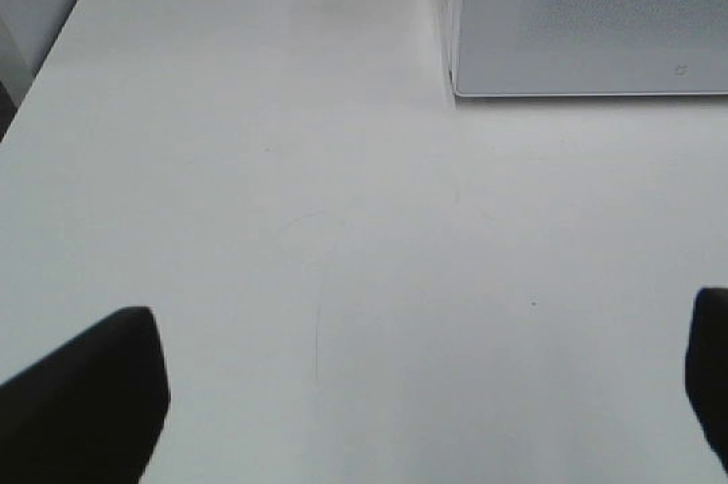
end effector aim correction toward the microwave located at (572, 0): 4.2 inches to the right, 1.5 inches up
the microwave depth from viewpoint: 18.3 inches
